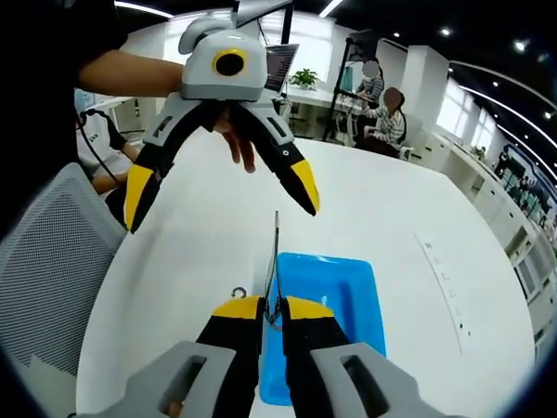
* **real distance the surface at (392, 103) to the surface at (292, 285):** 81 inches.
* **distance from camera to the surface at (344, 167):** 22 inches.
* **the surface at (170, 268) distance from the surface at (174, 132):** 7 inches.
